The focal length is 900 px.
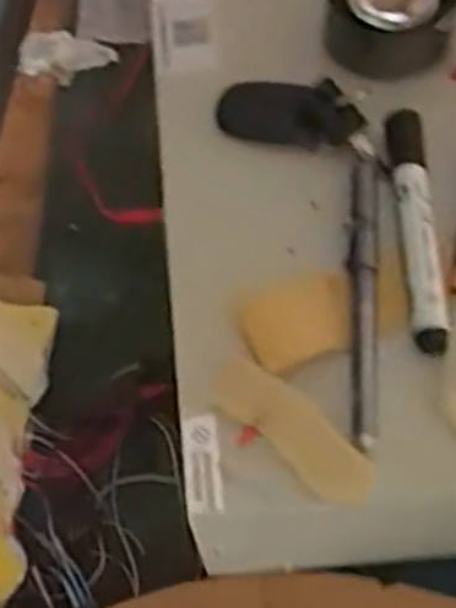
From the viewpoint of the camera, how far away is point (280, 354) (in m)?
0.415

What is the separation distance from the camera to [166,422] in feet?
1.754

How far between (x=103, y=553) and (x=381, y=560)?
0.156 meters

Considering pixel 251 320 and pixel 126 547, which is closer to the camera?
pixel 251 320

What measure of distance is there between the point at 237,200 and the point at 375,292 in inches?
3.66

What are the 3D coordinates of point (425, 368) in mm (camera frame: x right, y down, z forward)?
(91, 30, 418)

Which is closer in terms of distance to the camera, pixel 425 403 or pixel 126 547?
pixel 425 403

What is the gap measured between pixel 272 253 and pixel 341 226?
3.6 cm

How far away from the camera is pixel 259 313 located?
1.404 feet

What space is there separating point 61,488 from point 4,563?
0.173 feet

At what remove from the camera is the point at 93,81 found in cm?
66.7

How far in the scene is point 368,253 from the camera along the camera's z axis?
1.401 ft

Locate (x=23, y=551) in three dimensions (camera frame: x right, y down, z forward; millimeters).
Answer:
(-112, 136, 485)

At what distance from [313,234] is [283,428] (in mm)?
103

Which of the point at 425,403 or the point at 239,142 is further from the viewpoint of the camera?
the point at 239,142

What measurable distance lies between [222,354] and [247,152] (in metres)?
0.124

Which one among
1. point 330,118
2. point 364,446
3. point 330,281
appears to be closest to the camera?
point 364,446

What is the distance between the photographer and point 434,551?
0.487m

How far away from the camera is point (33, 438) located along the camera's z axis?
0.519 meters

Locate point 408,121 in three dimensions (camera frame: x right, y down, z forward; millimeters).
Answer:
(93, -93, 472)

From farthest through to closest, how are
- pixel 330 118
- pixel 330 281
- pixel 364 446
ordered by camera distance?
1. pixel 330 118
2. pixel 330 281
3. pixel 364 446

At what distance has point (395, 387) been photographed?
1.332ft

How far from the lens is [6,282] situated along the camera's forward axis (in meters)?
0.599
